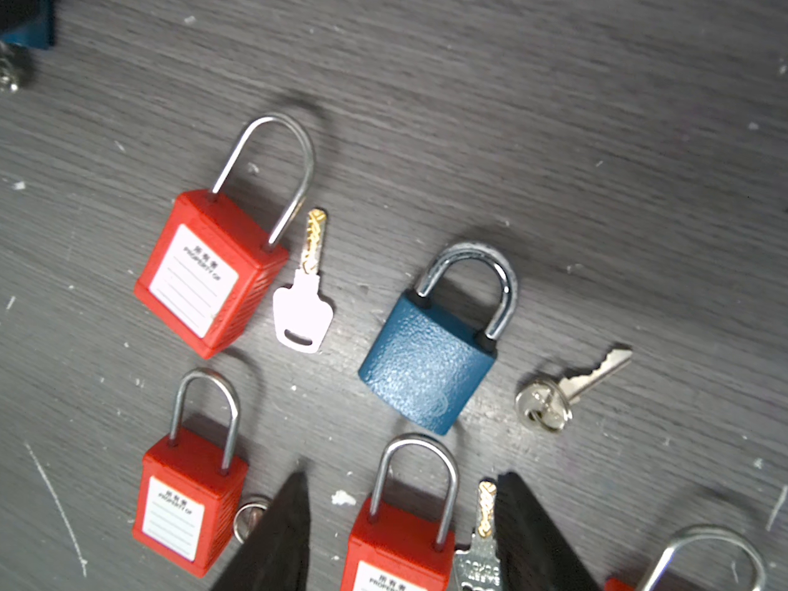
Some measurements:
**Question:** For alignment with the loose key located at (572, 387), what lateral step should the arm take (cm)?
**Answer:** About 5.6 cm to the right.

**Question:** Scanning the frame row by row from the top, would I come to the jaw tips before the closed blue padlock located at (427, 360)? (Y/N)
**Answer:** N.

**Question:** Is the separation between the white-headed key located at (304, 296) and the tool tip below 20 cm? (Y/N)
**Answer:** Y

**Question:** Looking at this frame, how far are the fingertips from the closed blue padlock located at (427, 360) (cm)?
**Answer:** approx 4.9 cm

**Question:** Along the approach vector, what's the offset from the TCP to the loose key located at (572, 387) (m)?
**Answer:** About 0.045 m along the axis.

